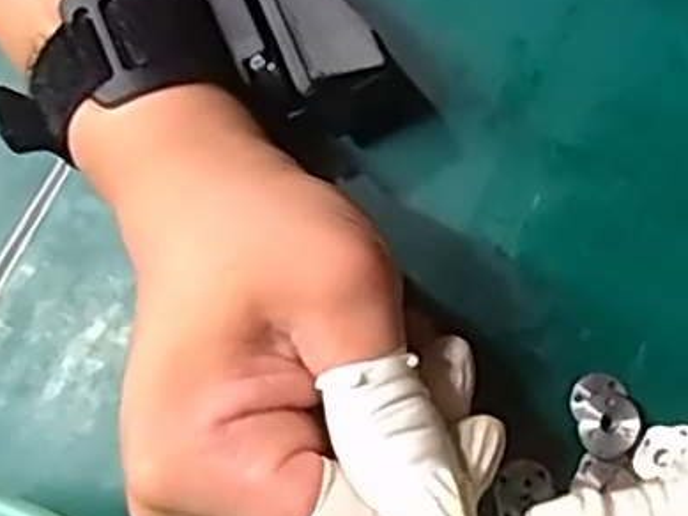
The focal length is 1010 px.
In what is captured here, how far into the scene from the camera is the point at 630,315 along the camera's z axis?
0.988ft

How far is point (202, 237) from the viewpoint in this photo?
24.8 cm

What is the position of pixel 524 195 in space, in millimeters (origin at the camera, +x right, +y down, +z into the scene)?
(58, -20, 313)

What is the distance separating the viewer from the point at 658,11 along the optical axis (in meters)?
0.32

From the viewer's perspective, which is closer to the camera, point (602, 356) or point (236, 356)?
point (236, 356)

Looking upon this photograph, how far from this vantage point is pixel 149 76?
0.27m

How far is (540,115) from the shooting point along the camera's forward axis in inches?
12.52

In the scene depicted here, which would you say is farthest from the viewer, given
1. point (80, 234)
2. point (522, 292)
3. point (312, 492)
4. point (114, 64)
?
point (80, 234)

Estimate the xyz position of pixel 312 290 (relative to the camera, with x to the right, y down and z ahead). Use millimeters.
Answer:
(-6, 7, 231)

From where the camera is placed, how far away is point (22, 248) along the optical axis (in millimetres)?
343

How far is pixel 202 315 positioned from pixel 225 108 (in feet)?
0.22

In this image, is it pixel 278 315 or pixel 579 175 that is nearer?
pixel 278 315

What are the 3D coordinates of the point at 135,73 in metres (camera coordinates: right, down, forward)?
(-0.052, -0.048, 0.273)

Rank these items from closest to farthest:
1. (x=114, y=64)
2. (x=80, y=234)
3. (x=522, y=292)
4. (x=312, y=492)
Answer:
(x=312, y=492)
(x=114, y=64)
(x=522, y=292)
(x=80, y=234)

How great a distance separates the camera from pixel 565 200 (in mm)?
311

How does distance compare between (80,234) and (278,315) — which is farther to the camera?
(80,234)

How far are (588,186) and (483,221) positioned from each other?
1.38 inches

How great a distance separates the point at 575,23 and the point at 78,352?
18.8 centimetres

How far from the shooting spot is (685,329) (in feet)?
0.97

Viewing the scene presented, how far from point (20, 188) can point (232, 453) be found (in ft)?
0.51

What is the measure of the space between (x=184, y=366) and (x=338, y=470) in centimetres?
4.1

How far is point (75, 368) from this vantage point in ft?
1.09

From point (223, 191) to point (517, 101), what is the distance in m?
0.11
